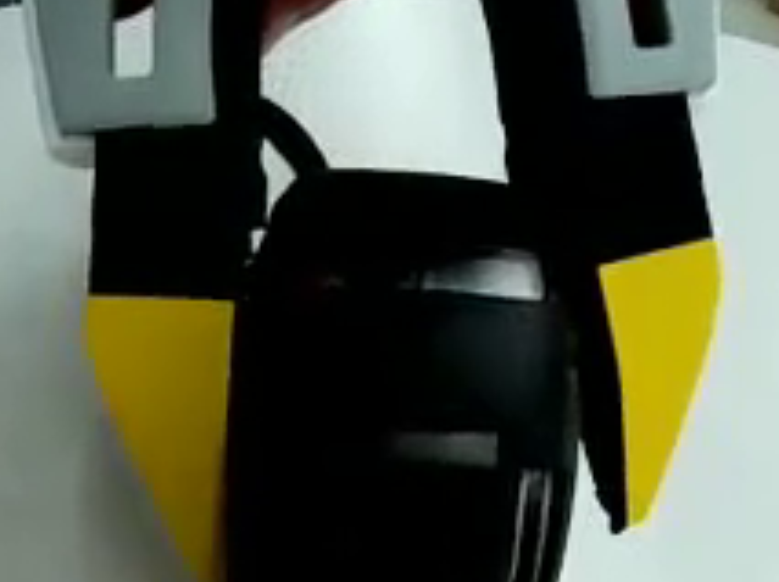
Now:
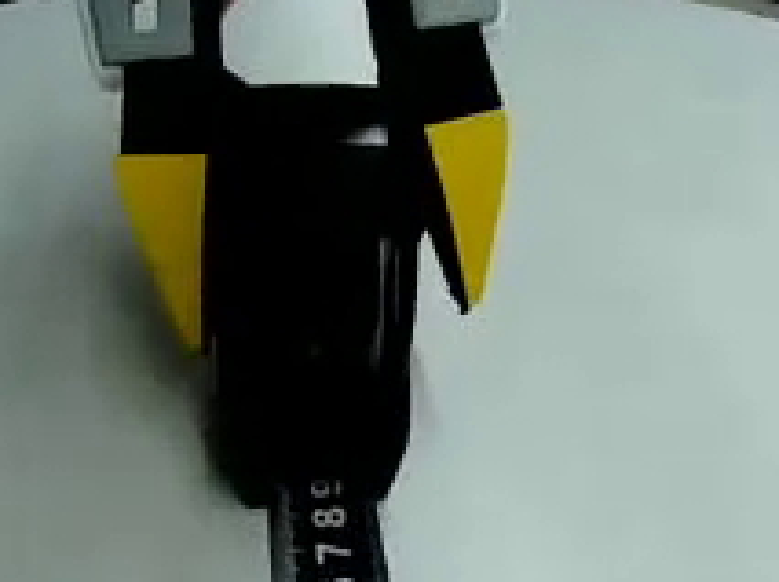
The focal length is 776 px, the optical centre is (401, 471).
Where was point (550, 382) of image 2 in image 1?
out of view
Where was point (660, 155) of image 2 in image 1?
out of view
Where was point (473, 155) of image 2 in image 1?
[667, 313]
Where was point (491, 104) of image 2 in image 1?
[700, 228]
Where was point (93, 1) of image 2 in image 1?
[46, 25]
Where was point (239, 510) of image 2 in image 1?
out of view
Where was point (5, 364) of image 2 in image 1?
out of view
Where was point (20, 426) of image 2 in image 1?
out of view
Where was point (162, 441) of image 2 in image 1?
out of view
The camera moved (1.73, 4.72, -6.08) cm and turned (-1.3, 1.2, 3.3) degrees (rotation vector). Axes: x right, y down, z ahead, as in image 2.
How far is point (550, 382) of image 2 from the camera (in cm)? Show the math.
Same point in image 1: out of view, so can't triangulate
Depth by eye ≈ 22.4 cm
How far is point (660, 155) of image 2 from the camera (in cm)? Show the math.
Same point in image 1: out of view, so can't triangulate
Depth by eye ≈ 32.9 cm
